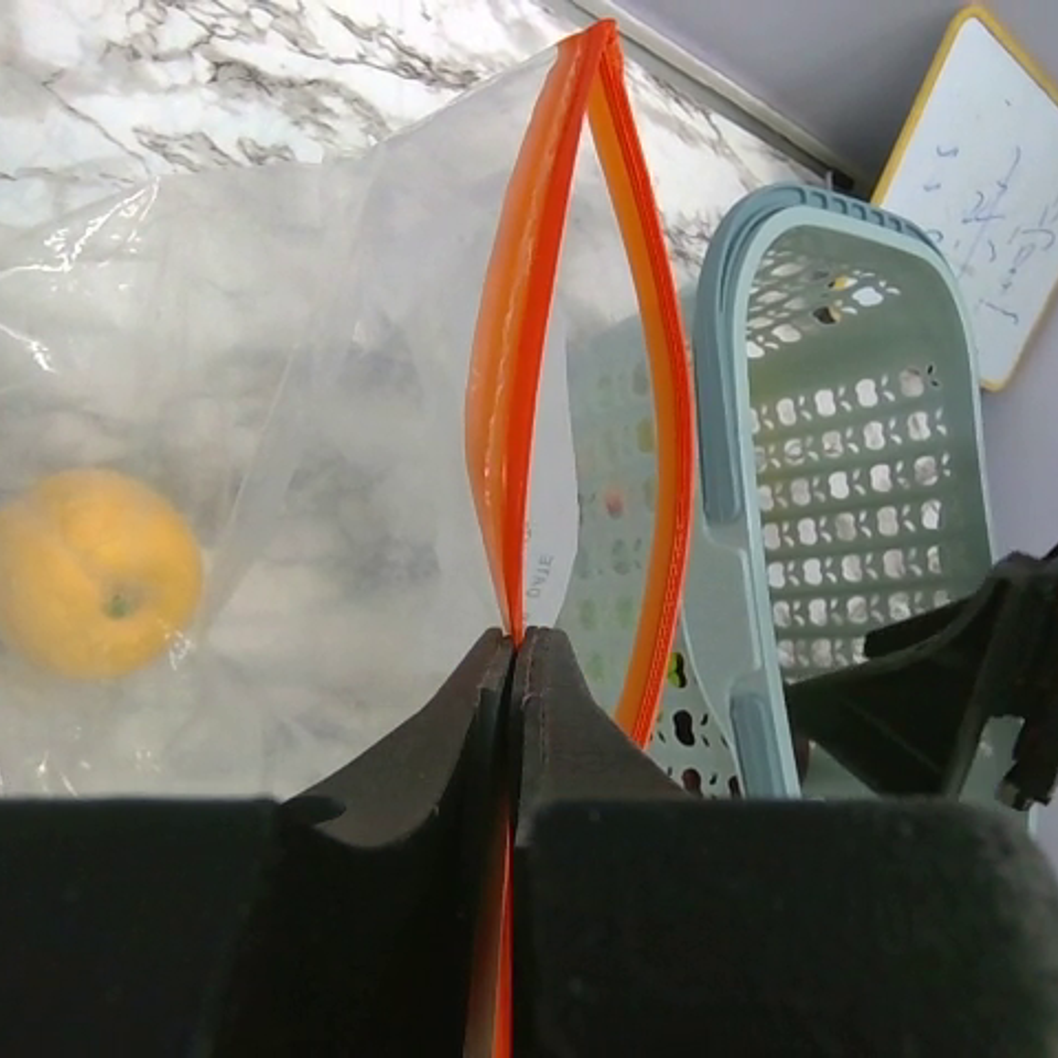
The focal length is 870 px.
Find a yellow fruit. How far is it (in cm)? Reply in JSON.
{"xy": [84, 567], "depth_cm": 28.9}
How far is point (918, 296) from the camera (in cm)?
39.6
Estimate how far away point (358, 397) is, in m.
0.382
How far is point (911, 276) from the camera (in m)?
0.385
